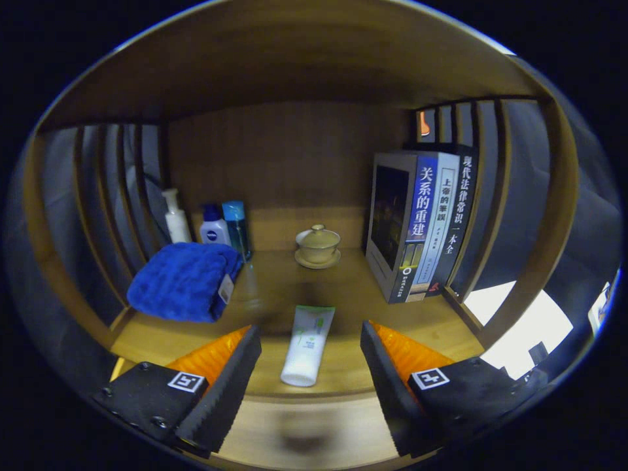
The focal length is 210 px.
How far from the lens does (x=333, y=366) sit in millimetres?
200

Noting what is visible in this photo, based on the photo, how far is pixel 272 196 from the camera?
1.408 ft

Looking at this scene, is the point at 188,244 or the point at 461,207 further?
the point at 188,244

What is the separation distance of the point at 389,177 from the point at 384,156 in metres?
0.045

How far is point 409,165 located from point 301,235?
0.840 ft

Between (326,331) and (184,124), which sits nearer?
(326,331)

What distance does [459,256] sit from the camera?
0.270m

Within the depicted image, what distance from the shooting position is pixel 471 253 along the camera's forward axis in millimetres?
243

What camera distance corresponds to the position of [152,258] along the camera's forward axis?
1.010 feet

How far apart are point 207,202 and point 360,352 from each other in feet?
1.409

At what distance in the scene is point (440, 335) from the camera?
0.738 feet

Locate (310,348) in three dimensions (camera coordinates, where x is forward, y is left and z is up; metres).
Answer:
(0.195, 0.004, -0.136)

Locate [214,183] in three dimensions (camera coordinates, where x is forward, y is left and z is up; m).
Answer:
(0.405, 0.208, 0.128)

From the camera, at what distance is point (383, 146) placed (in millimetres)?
395

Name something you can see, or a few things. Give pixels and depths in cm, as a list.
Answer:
- wooden countertop (345, 297): 32.2 cm
- white plastic tube (308, 345): 20.0 cm

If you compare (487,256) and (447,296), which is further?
(447,296)

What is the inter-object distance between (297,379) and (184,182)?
0.460 meters

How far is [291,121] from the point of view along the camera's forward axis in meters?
0.365
